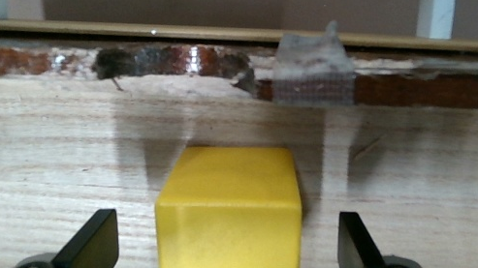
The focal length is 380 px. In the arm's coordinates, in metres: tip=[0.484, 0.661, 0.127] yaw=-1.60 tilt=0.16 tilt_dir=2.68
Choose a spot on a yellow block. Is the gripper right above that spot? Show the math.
Yellow block: pixel (229, 227)
Spot straight below the gripper: (231, 220)
Gap right in the image ≈ 0.003 m
Gap up in the image ≈ 0.020 m
Image right, in the arm's axes = (cos(yaw), sin(yaw)) = (cos(-1.60), sin(-1.60)) = (-0.029, -1.000)
Image up, in the arm's axes = (-sin(yaw), cos(yaw)) = (1.000, -0.029)
Move = gap right × image right + gap up × image up = 0.003 × (-0.029, -1.000) + 0.020 × (1.000, -0.029) = (0.020, -0.004) m
New position = tip + move = (0.484, 0.661) + (0.020, -0.004) = (0.504, 0.657) m
Distance to move = √(0.020² + (-0.004)²) = 0.02040 m
Lined up (within 0.02 m)? 0.02040 ≥ 0.02, so no
